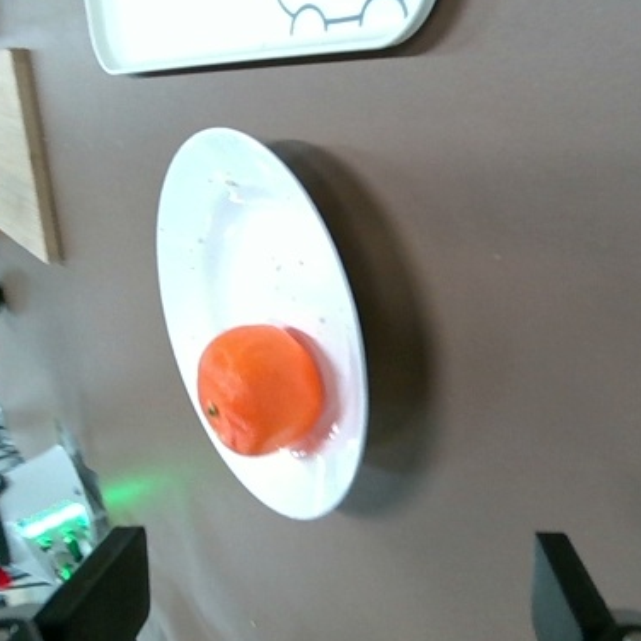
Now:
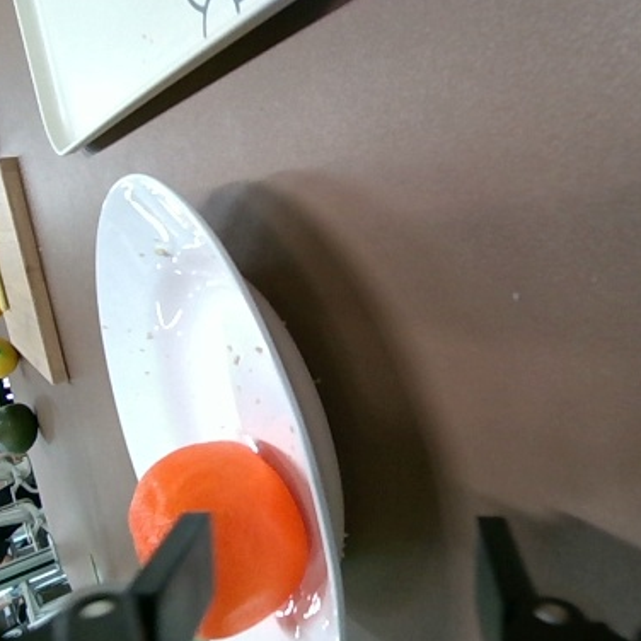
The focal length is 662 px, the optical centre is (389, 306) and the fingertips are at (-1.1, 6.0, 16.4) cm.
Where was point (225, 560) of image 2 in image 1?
[272, 403]
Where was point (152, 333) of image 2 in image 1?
[202, 239]
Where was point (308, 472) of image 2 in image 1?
[333, 351]
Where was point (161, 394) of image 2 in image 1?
[202, 285]
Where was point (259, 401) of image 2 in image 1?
[295, 299]
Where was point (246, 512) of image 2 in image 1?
[286, 374]
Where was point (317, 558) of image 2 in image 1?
[329, 408]
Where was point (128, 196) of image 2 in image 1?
[213, 140]
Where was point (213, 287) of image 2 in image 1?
[269, 213]
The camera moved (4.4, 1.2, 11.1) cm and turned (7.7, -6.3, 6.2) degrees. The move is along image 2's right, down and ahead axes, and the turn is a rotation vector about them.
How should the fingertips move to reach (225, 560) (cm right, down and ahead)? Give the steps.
Match in image 1: (272, 403)
Lens distortion: small
With the camera's turn undone = (272, 403) rotated by (-7.7, 6.3, -6.2) degrees = (360, 503)
Disparity in x = 360 - 225 = 135 px
Pixels from centre = 360 - 389 = -29 px
Depth = (focal length * move right - pixels from centre * move ahead) / disparity = (662 * 4.4 - (-29) * 11.1) / 135 = (2912.8 - (-321.9)) / 135 = 3234.7 / 135 = 24.0 cm
Right of the camera = (x - centre x) * depth / focal length = (225 - 389) * 24.0 / 662 = -5.9 cm
Down from the camera = (y - centre y) * depth / focal length = (560 - 306) * 24.0 / 662 = 9.2 cm
From the fingertips = (right, down, depth) - fingertips = (-5.9, 9.2, 24.0) - (-1.1, 6.0, 16.4) = (-4.8, 3.2, 7.6) cm
If I closed now, would that point be between the fingertips? no
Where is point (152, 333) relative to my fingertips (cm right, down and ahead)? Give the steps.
Match in image 1: (202, 239)
Lens distortion: small
With the camera's turn undone = (202, 239) rotated by (-7.7, 6.3, -6.2) degrees = (278, 345)
Disparity in x = 278 - 152 = 126 px
Pixels from centre = 278 - 389 = -111 px
Depth = (focal length * move right - pixels from centre * move ahead) / disparity = (662 * 4.4 - (-111) * 11.1) / 126 = (2912.8 - (-1232.1)) / 126 = 4144.9 / 126 = 32.9 cm
Right of the camera = (x - centre x) * depth / focal length = (152 - 389) * 32.9 / 662 = -11.8 cm
Down from the camera = (y - centre y) * depth / focal length = (333 - 306) * 32.9 / 662 = 1.3 cm
From the fingertips = (right, down, depth) - fingertips = (-11.8, 1.3, 32.9) - (-1.1, 6.0, 16.4) = (-10.7, -4.7, 16.5) cm
If I closed now, would that point be between the fingertips? no
